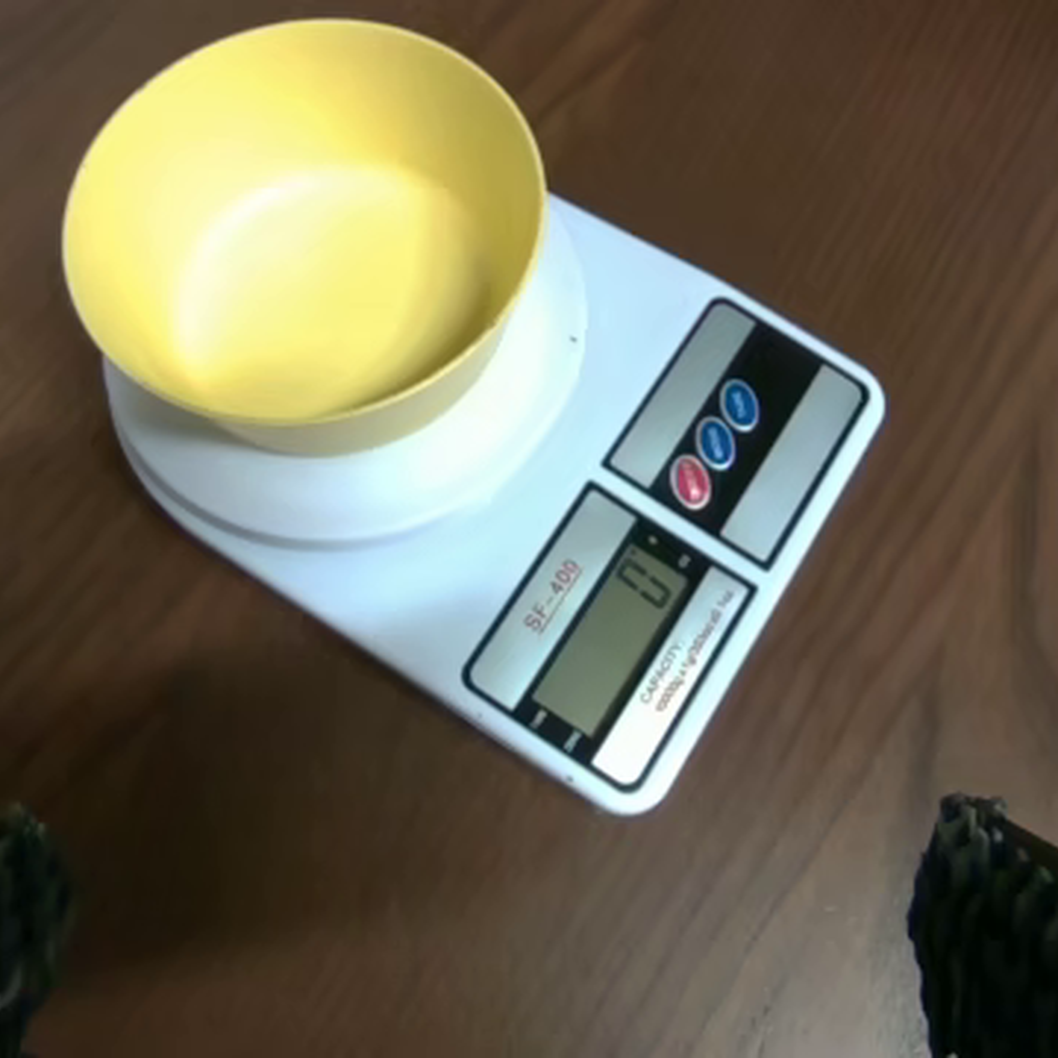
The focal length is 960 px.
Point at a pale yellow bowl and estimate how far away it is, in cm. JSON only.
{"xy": [304, 207], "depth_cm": 28.0}
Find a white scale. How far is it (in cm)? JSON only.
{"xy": [545, 553], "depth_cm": 26.4}
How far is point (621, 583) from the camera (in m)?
0.26
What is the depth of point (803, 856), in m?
0.25
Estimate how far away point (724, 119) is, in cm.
34.1
